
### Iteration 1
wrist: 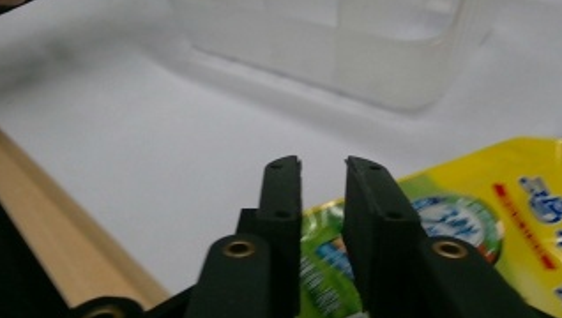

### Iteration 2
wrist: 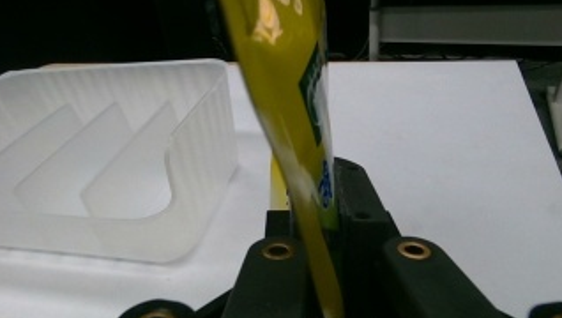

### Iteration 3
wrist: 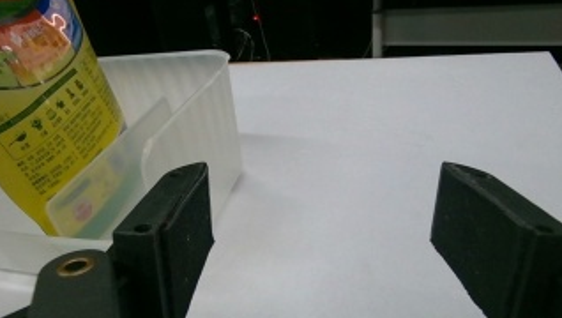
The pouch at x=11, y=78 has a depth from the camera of 18.8cm.
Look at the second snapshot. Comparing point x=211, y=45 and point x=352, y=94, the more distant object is point x=211, y=45.
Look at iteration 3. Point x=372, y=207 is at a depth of 24.7cm.
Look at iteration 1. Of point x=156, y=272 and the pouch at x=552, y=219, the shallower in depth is the pouch at x=552, y=219.
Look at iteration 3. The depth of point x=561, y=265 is 6.7cm.
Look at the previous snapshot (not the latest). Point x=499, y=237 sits 23.9cm from the camera.
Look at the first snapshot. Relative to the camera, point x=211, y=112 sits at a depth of 26.5cm.
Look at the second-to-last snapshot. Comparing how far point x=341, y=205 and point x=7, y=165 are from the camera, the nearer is point x=341, y=205.
